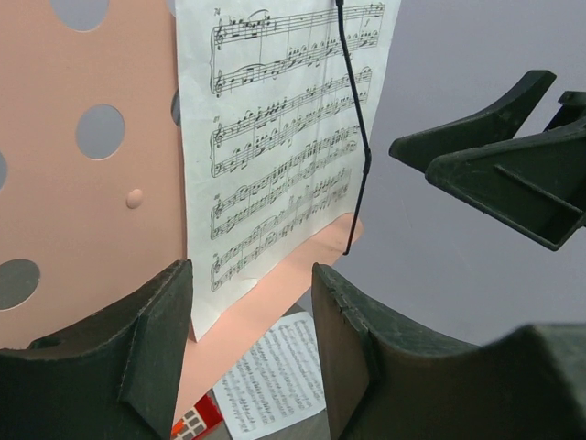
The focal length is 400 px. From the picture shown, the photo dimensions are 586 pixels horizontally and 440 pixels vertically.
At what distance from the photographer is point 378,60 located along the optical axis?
0.31 m

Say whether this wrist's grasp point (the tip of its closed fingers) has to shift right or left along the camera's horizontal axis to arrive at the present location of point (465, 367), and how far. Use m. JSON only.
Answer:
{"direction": "right", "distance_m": 0.035}

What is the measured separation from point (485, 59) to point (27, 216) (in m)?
0.66

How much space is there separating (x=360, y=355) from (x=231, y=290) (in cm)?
19.4

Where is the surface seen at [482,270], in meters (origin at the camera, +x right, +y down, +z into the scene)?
(0.333, 0.090, 0.727)

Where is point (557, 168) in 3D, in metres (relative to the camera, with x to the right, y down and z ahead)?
(0.139, -0.027, 0.222)

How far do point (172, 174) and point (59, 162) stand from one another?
0.06 m

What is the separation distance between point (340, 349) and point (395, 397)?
3.7cm

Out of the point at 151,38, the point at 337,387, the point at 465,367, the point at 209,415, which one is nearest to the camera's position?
the point at 465,367

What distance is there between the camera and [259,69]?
19.7 cm

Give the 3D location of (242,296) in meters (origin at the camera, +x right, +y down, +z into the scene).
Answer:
(-0.037, 0.055, 0.280)

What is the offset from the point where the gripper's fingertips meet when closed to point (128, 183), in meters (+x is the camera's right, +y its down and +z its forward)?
(-0.050, -0.033, 0.006)

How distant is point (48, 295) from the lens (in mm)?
141

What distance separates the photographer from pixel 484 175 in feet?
0.74

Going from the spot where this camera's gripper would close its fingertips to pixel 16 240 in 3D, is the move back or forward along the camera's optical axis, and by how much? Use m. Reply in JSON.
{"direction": "back", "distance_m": 0.027}

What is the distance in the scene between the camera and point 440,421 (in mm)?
54

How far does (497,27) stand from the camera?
59.1cm

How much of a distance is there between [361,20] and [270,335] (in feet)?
2.29

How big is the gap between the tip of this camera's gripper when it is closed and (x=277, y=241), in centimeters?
15.0

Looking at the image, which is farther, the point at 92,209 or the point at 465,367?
the point at 92,209

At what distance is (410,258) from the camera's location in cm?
78.4

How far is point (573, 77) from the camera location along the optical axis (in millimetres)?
567

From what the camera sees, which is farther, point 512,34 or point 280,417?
point 280,417

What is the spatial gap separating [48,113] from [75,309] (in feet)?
0.27

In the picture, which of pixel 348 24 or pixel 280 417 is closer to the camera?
pixel 348 24

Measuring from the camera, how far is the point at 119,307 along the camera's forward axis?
95 millimetres

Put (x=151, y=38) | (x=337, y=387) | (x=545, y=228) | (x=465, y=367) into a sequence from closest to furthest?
(x=465, y=367)
(x=337, y=387)
(x=151, y=38)
(x=545, y=228)
